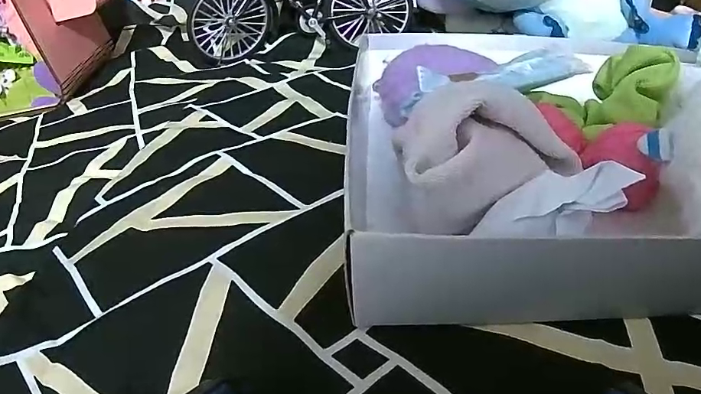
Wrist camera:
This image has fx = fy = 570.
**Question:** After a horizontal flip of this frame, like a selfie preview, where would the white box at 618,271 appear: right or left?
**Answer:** left

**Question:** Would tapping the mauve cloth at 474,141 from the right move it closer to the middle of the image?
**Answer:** yes

